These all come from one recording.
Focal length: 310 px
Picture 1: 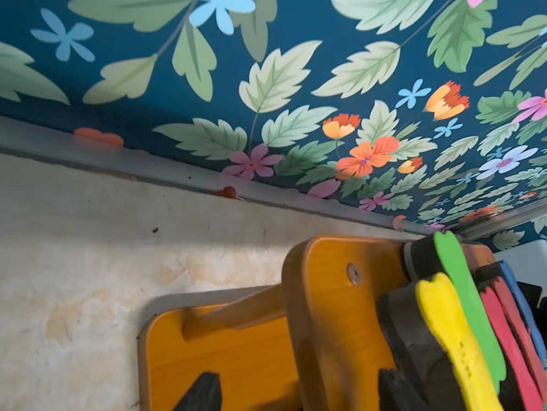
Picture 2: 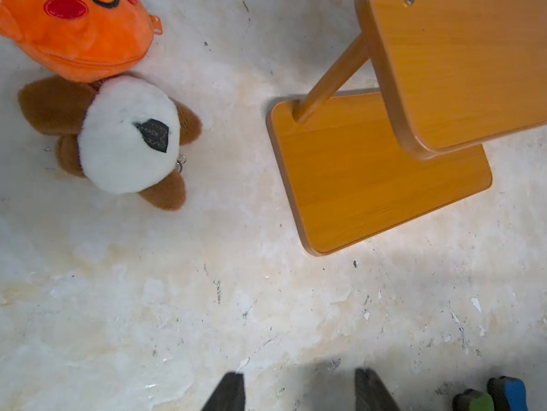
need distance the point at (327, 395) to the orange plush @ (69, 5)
306 mm
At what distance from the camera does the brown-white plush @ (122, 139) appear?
202 mm
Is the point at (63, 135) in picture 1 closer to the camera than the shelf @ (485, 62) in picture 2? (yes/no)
No
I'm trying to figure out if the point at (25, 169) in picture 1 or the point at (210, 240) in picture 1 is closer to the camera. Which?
The point at (25, 169) in picture 1
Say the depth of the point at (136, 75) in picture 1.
202 mm
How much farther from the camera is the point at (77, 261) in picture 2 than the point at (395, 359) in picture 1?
104 mm
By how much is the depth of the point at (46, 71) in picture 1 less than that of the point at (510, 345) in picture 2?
157 mm
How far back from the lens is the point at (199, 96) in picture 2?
265 mm
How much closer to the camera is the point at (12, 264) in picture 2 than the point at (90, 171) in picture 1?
34 mm
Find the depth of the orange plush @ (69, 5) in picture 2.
186 mm
